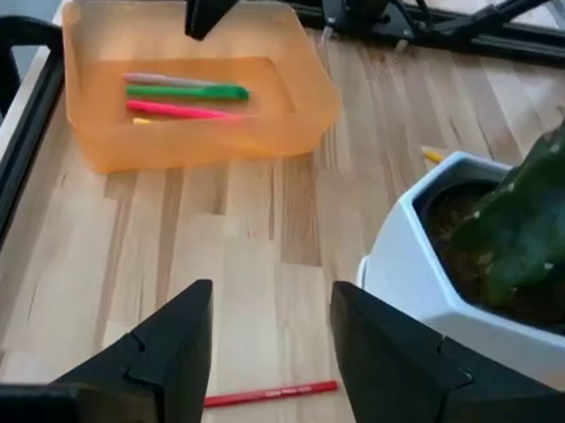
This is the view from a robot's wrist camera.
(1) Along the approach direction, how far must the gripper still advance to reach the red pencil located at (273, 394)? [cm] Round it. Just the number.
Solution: 16
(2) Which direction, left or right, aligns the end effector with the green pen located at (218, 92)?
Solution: left
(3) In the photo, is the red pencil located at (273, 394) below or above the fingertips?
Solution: below
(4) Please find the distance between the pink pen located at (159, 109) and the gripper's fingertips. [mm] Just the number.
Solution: 390
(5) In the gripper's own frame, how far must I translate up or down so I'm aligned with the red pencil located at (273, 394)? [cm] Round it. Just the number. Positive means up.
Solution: -17
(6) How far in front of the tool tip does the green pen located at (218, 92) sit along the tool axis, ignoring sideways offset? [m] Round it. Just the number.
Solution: 0.41
